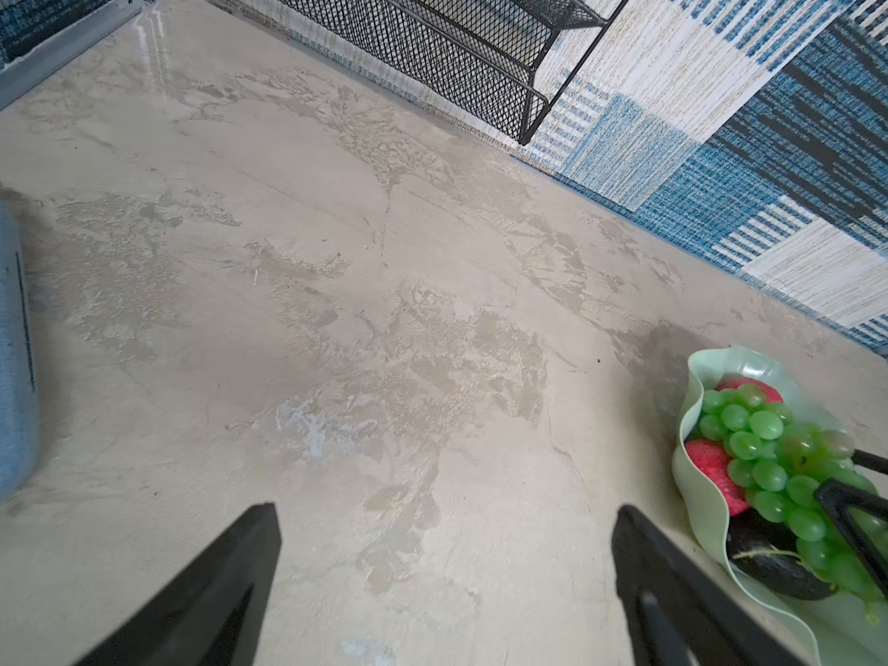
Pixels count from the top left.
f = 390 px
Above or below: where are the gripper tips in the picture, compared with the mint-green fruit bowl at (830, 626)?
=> above
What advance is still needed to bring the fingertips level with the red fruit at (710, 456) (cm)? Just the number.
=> 16.2
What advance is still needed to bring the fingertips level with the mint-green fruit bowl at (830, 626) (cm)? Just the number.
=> 9.6
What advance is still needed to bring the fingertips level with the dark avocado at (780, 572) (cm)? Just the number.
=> 10.9
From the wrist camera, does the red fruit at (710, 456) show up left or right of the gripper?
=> right
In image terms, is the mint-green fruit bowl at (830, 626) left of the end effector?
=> no
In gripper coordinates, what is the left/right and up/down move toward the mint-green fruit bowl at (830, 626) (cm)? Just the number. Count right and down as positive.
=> (29.2, 24.4)
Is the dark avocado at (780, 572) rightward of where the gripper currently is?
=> yes
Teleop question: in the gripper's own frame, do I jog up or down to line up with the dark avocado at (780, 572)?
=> down
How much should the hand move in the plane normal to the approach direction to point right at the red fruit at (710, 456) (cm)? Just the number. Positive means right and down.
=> (21.4, 15.0)
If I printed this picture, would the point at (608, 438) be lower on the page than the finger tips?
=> no
